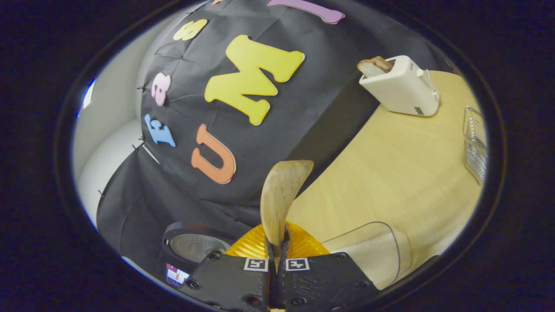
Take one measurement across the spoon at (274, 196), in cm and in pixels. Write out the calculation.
Real span ≈ 2.4 cm
Edges: (262, 191), (292, 203)
Apparent span = √((292 − 262)² + (203 − 191)²) = 32 px
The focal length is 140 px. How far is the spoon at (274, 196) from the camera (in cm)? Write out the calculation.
Depth = focal length × real span / apparent span = 140 × 2.4 / 32 = 10.5 cm
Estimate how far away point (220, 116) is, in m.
0.550
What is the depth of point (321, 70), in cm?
34.6
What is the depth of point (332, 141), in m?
0.528
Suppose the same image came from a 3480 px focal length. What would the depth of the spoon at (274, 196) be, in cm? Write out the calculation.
Depth = focal length × real span / apparent span = 3480 × 2.4 / 32 = 261.0 cm
